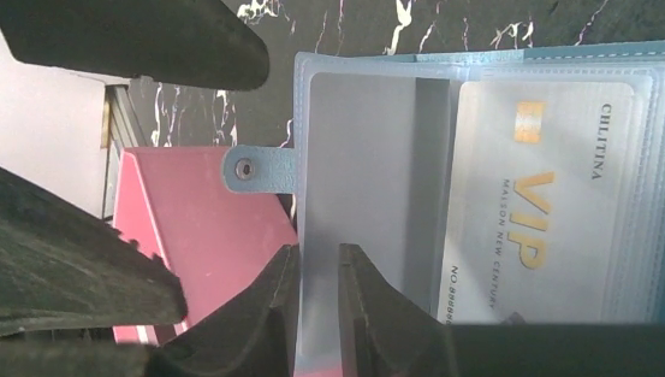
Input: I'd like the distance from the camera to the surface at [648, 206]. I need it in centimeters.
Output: Roughly 11.9 centimeters
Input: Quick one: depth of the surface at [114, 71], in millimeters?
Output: Roughly 146 millimeters
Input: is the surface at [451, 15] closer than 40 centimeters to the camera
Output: Yes
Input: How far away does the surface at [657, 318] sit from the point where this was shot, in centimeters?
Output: Roughly 11.9 centimeters
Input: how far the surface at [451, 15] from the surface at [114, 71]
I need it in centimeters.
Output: Roughly 10.9 centimeters
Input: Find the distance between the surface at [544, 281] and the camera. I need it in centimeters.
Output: Roughly 13.7 centimeters
